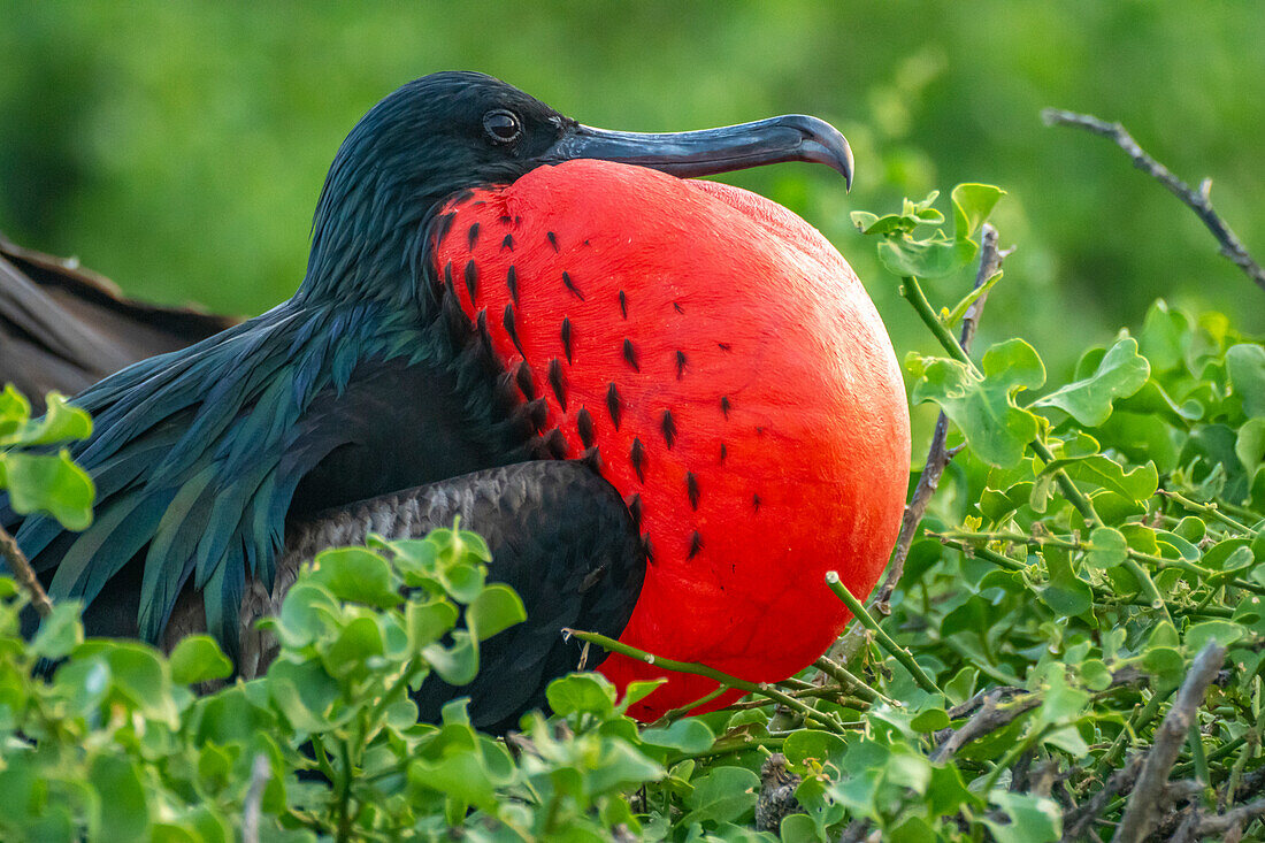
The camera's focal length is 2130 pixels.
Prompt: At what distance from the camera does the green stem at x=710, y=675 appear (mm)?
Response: approximately 721 millimetres

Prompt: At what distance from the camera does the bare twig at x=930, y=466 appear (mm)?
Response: approximately 801 millimetres

